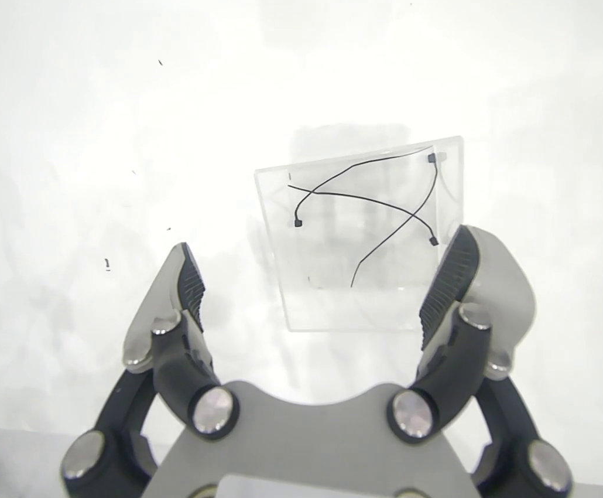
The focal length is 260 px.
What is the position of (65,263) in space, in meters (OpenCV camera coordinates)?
(-0.210, 0.011, 0.249)

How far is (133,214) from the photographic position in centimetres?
20.9

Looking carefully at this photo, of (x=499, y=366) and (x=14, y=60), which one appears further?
(x=14, y=60)

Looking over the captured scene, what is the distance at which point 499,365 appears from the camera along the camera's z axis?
0.237ft

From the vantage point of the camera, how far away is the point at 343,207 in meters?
0.162

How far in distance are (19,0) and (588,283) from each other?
39.7 cm

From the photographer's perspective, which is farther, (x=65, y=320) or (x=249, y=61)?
(x=65, y=320)

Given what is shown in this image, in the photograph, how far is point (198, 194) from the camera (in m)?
0.187

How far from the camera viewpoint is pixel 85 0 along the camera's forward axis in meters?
0.157

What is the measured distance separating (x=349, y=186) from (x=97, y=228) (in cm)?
20.9

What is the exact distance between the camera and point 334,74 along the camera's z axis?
0.442 ft

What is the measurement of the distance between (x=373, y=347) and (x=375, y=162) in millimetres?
132

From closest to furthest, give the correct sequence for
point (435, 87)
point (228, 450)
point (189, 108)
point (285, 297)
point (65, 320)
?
point (228, 450)
point (435, 87)
point (189, 108)
point (285, 297)
point (65, 320)

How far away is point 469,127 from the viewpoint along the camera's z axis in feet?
0.418

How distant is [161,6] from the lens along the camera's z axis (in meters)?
0.146

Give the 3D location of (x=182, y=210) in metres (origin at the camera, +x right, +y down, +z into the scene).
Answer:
(-0.087, -0.030, 0.195)

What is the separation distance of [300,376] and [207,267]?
0.117 metres

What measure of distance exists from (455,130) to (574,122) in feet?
0.172

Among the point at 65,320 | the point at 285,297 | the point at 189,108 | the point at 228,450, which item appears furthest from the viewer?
the point at 65,320

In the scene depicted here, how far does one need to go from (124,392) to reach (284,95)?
0.151 meters

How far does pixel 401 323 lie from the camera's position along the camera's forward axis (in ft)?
0.598

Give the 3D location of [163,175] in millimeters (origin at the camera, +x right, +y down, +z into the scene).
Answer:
(-98, -54, 188)

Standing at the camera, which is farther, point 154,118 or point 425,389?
point 154,118
